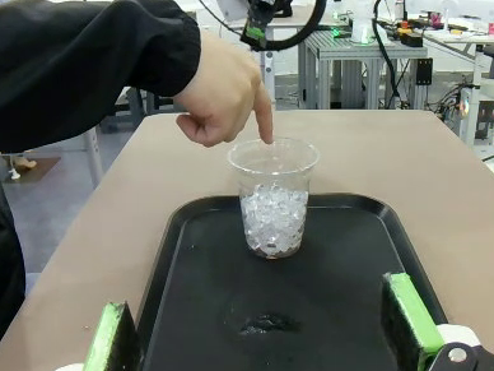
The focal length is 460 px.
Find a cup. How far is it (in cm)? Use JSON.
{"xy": [274, 198], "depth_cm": 43.1}
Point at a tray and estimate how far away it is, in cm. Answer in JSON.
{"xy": [334, 291], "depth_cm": 42.2}
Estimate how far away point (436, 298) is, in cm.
37.8
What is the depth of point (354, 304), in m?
0.403
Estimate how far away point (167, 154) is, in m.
0.741
